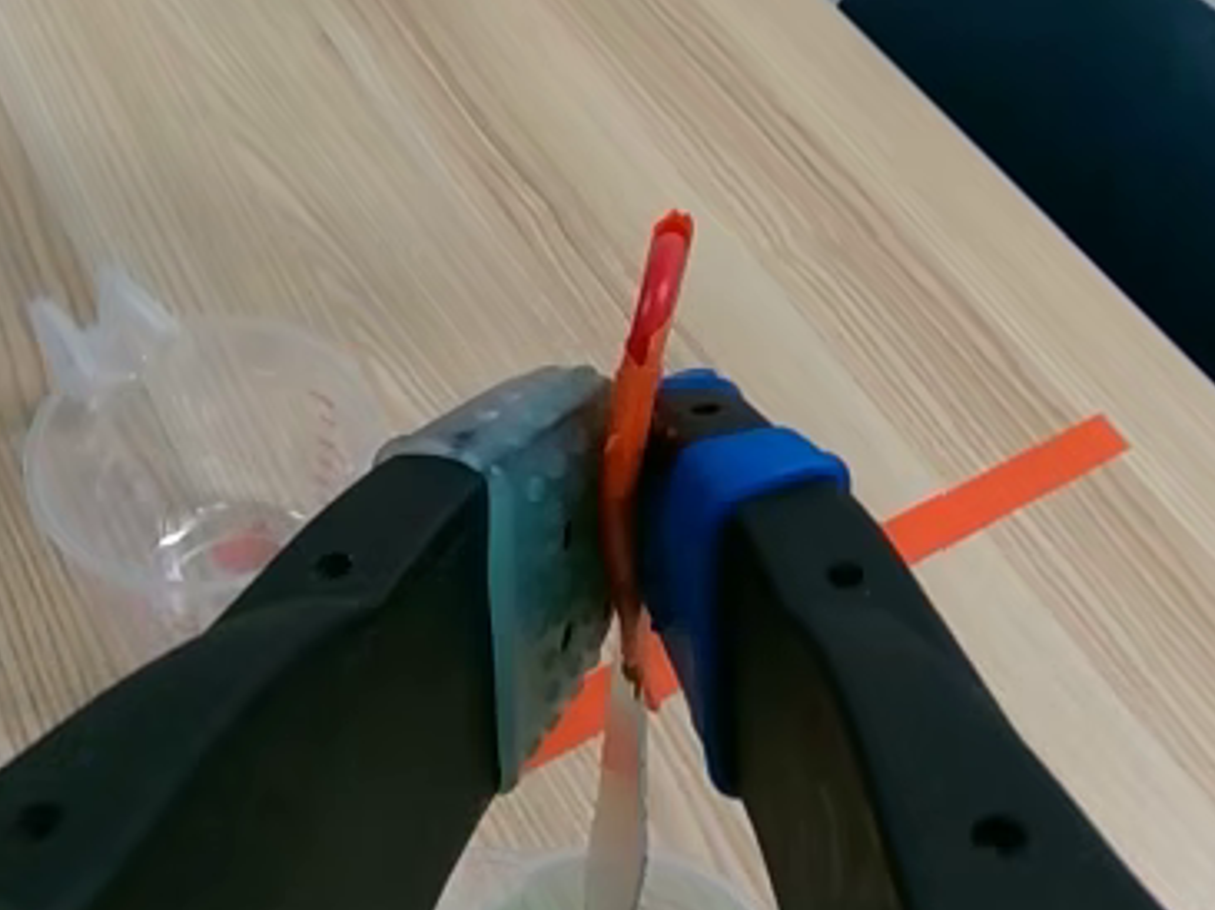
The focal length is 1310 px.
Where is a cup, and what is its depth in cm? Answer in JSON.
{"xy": [187, 443], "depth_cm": 43.3}
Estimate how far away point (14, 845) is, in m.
0.061
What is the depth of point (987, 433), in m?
0.527
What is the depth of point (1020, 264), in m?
0.592
